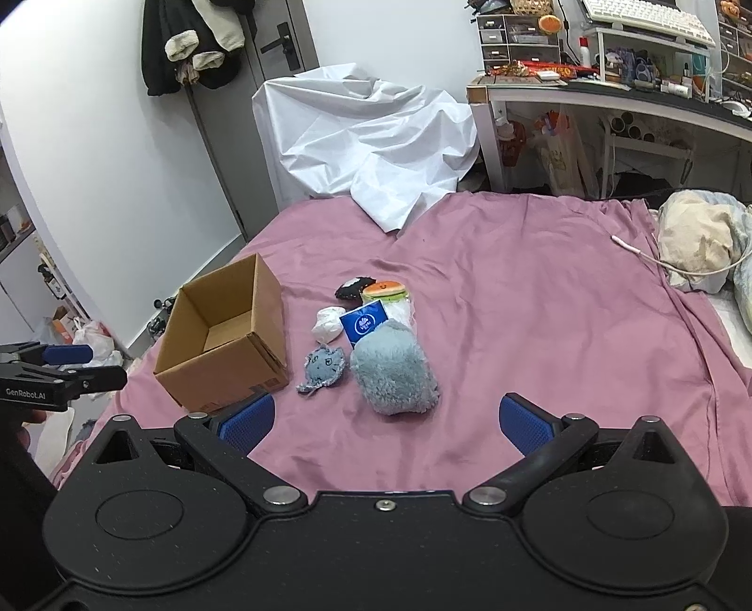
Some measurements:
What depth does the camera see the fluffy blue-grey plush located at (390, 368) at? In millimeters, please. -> 309
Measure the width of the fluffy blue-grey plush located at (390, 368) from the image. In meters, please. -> 0.067
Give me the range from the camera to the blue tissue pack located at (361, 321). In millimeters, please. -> 391
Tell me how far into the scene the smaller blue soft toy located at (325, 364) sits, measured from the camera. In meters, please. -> 0.396
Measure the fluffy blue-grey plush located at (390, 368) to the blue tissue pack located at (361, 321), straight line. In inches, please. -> 3.8
